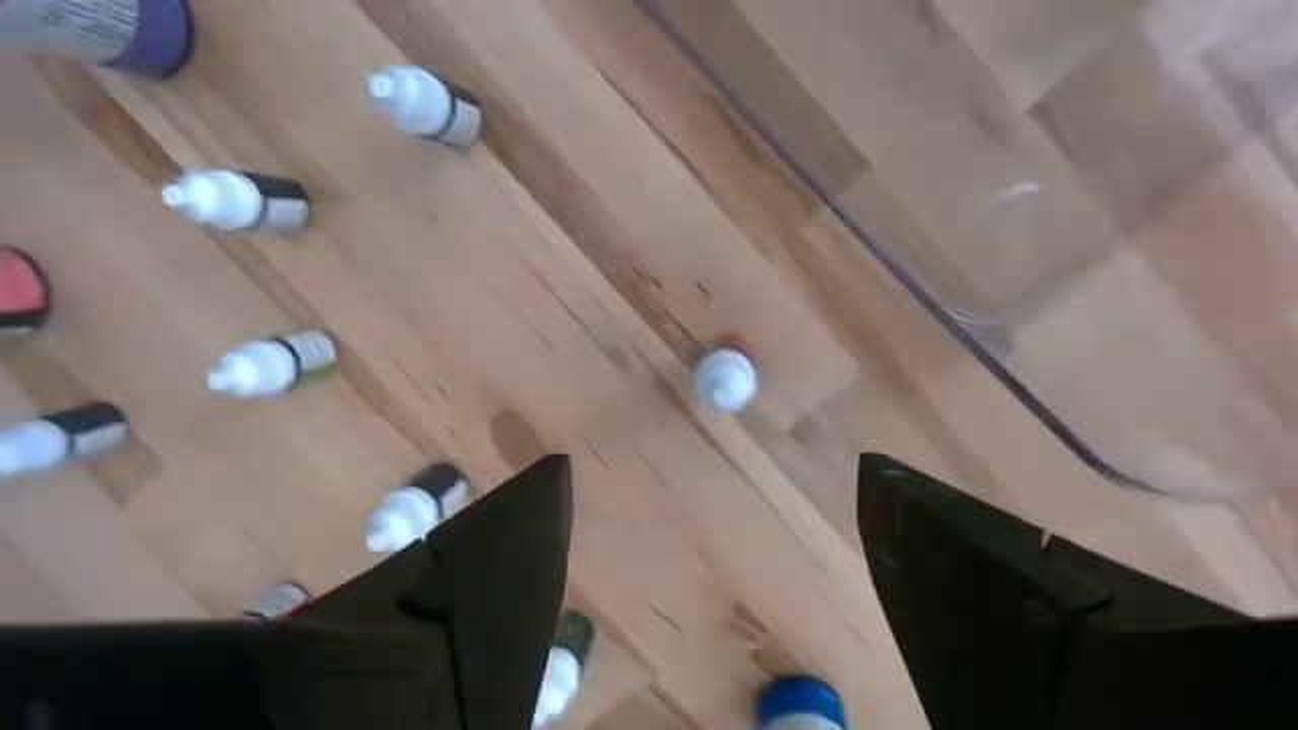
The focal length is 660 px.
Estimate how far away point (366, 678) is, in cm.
4.5
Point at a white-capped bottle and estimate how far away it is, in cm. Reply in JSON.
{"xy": [232, 201], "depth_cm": 19.9}
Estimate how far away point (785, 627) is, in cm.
24.2
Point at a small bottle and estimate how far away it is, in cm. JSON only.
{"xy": [258, 372], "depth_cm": 20.4}
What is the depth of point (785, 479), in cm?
23.1
